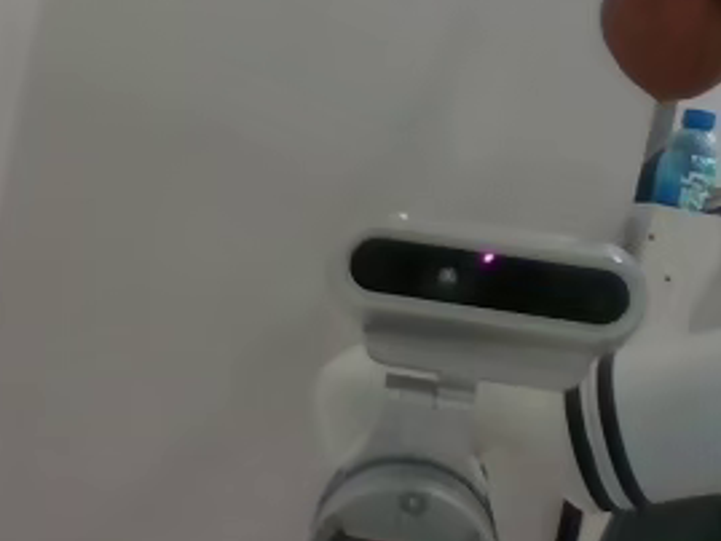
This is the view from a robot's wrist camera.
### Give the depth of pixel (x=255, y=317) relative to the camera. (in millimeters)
About 1748 millimeters.

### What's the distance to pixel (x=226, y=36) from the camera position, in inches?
About 67.5 inches.

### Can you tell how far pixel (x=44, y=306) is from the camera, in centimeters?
About 169.7 centimeters.

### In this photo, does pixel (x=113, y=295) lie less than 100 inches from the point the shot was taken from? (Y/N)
Y.

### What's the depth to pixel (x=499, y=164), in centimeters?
About 178.7 centimeters.

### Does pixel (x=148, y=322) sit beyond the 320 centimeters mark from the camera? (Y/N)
N.

